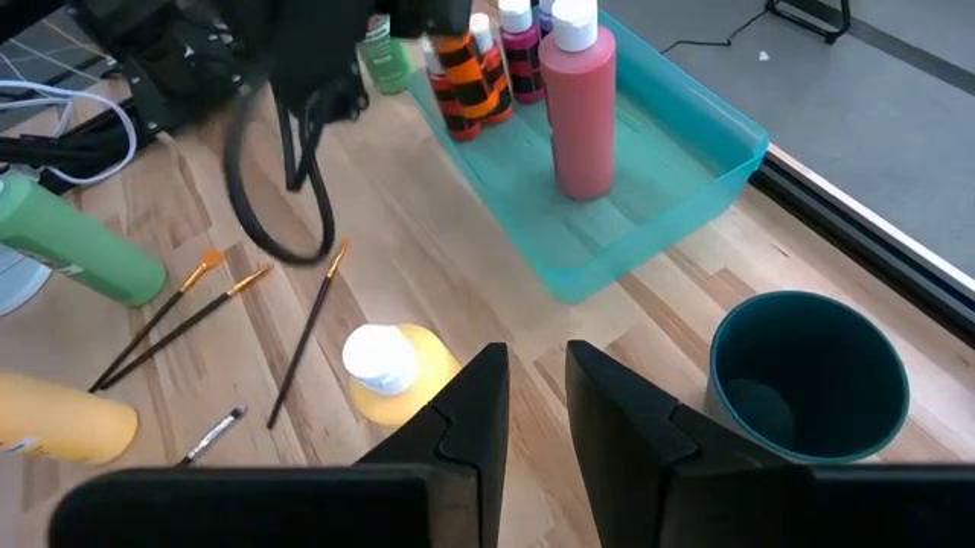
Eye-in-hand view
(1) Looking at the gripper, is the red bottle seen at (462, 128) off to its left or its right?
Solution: Left
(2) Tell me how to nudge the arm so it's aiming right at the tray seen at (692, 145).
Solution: 152mm to the right, then 11mm up
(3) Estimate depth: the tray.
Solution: 415mm
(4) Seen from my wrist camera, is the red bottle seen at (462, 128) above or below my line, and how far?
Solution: 20mm up
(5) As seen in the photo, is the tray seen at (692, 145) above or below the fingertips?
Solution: Above
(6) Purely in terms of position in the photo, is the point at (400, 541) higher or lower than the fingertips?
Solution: Lower
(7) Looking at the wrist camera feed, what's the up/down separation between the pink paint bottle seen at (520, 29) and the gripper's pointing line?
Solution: 104mm up
